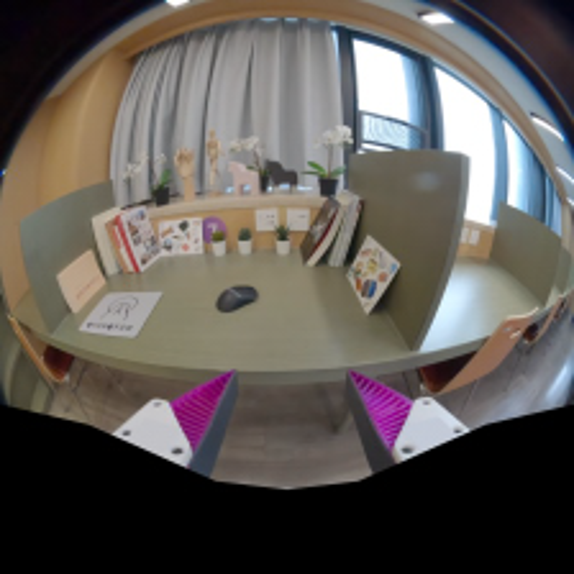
Which is nearer to the camera, would you say: the grey-green table at (295, 339) or the dark computer mouse at (237, 298)? Answer in a sentence.
Answer:
The nearer one is the grey-green table.
whats closer to the camera point (295, 418) or the grey panel at (411, 219)
Answer in a sentence.
Answer:
The nearer one is the grey panel at (411, 219).
Find the distance between point (321, 362) and the camera. Roughly is fine. Tell me briefly.
Answer:
About 16 inches.
How far from the camera would you say point (244, 149) is? Roughly is fine. Tell me briefly.
Answer:
About 32 inches.
Order point (231, 357) and point (452, 144) by distance to the camera: which is closest? Answer in a sentence.
Answer:
Point (231, 357) is closer to the camera.
Depth of point (288, 155) from the viewer? Roughly is fine. Tell me briefly.
Answer:
41 inches from the camera.
what depth is point (116, 167) at
Roughly is fine. Tell me briefly.
Answer:
34 inches.
Give me the direct distance from the dark computer mouse at (237, 298) to the grey panel at (411, 219). Roughly is fine. Tell me briefly.
Answer:
Close to 17 inches.
